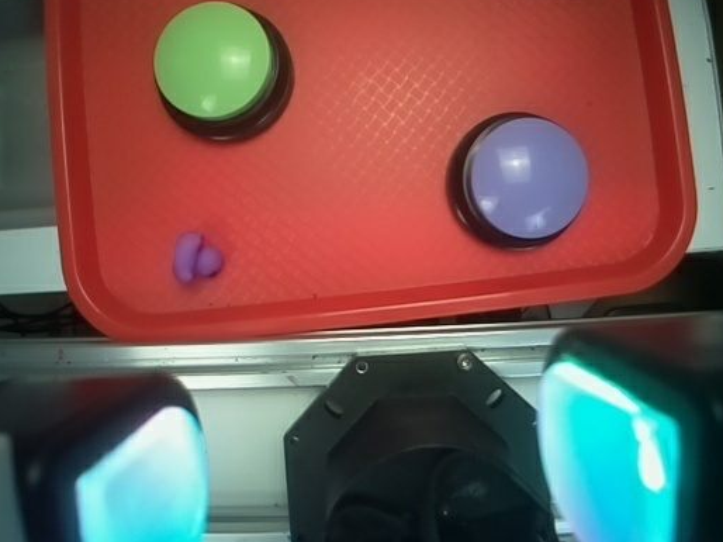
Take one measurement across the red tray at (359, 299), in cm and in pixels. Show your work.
True span ~ 40.2 cm
Edges: (52, 124), (679, 79)
Span in the image = sqrt((679 - 52)**2 + (124 - 79)**2) = 629 px
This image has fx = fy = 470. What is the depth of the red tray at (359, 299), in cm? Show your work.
Depth = focal length * true span / span in the image = 470 * 40.2 / 629 = 30.0 cm
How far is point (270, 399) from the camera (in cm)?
28.4
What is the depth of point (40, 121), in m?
0.289
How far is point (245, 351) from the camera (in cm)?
28.4
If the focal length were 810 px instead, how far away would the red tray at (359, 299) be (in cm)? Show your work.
Depth = focal length * true span / span in the image = 810 * 40.2 / 629 = 51.8 cm
